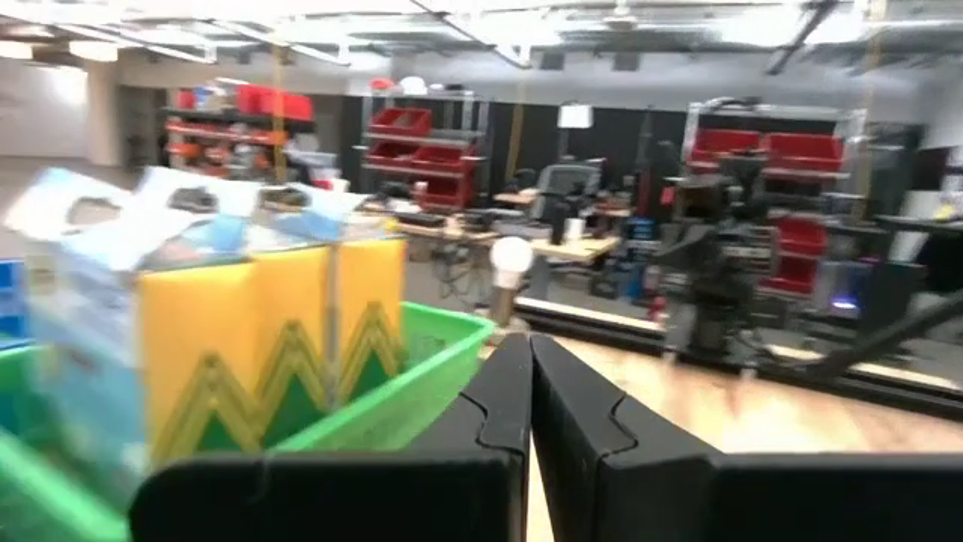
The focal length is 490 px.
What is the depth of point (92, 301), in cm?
11.7
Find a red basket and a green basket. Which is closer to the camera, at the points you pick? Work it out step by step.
Red basket: at (399, 121), depth ≈ 522.9 cm
Green basket: at (407, 408), depth ≈ 16.5 cm
Depths: 16.5 < 522.9
Closer: green basket
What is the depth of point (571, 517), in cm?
7.1
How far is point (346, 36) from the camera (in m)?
5.38
